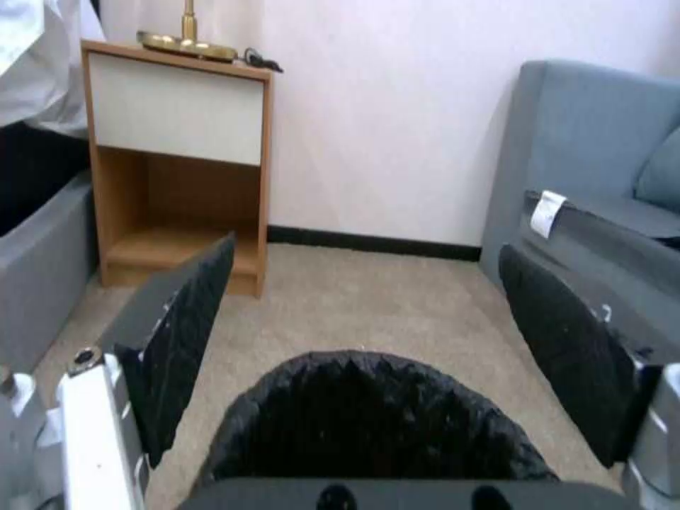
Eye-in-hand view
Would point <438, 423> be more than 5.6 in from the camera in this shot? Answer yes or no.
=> yes
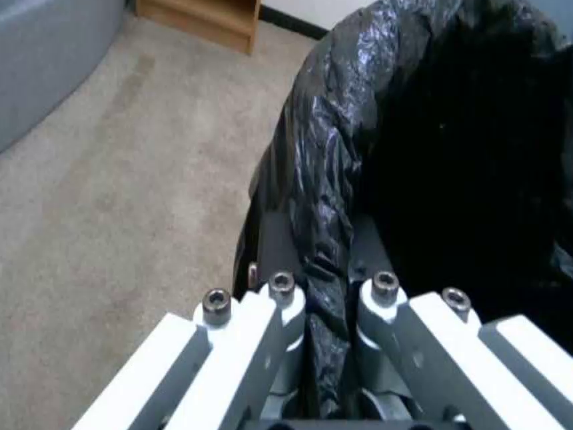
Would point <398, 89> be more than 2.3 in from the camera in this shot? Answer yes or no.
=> yes
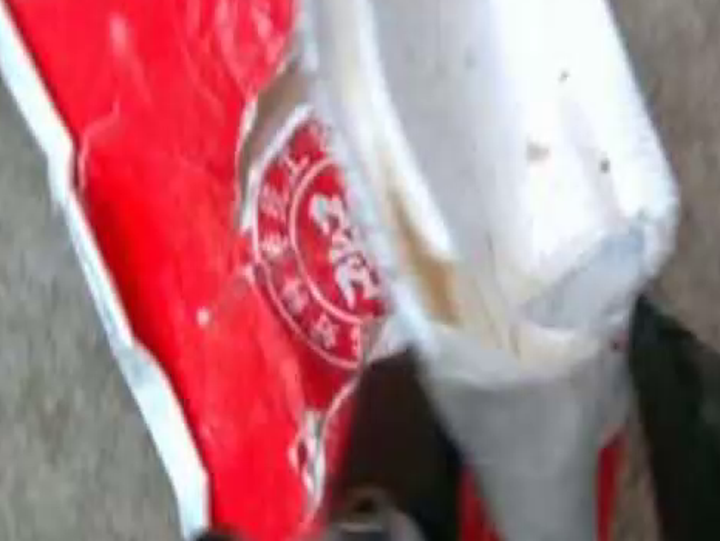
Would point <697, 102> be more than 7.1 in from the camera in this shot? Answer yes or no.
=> no
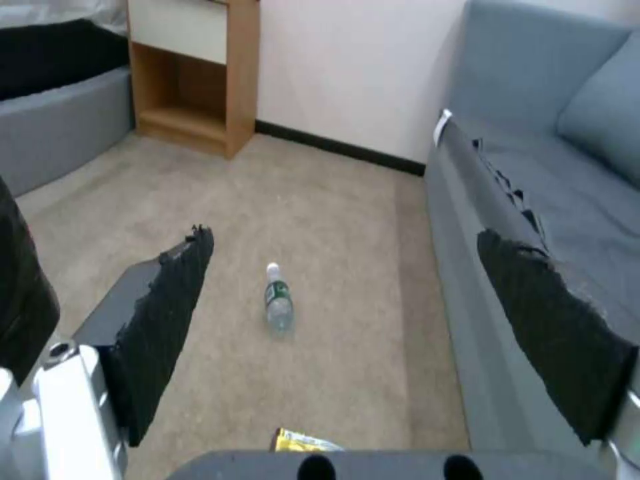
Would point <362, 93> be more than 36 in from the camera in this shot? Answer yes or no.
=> yes
